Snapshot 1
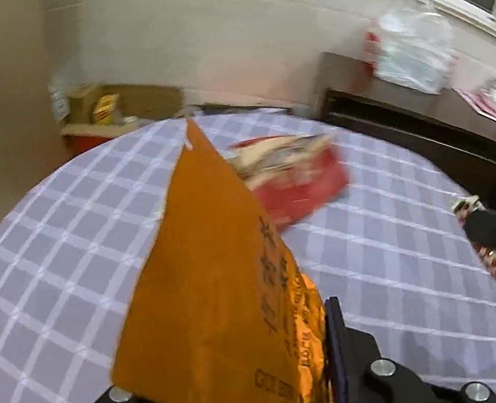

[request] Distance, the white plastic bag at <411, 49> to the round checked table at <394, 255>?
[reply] 777 millimeters.
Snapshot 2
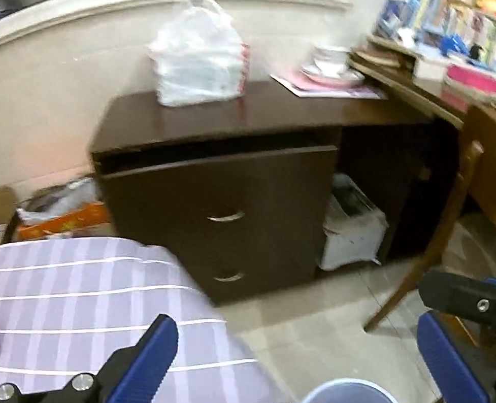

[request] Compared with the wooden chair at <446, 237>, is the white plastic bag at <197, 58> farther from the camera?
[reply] Yes.
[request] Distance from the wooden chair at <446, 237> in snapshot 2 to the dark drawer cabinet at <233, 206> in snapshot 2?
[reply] 527 millimeters.
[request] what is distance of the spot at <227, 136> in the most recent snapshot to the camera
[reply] 665 millimeters.
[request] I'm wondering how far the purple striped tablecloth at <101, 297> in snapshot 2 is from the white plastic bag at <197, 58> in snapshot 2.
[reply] 661 millimeters.
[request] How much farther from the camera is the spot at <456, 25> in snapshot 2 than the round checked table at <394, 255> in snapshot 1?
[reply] 607 millimeters.
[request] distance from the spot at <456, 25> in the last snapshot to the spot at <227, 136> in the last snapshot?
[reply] 985 millimeters.
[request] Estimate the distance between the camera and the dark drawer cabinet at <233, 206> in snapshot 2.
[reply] 766 millimeters.
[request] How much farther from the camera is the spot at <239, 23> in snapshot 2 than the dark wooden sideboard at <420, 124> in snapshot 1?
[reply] 191 millimeters.
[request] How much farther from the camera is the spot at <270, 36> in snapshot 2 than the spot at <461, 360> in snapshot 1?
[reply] 780 millimeters.
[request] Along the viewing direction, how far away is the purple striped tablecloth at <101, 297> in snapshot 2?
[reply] 243 millimeters.
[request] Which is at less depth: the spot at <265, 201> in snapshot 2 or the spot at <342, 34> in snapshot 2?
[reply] The spot at <265, 201> in snapshot 2.
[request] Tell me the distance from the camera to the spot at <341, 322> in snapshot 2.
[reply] 977 millimeters.
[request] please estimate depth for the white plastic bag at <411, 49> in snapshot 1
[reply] 738 millimeters.
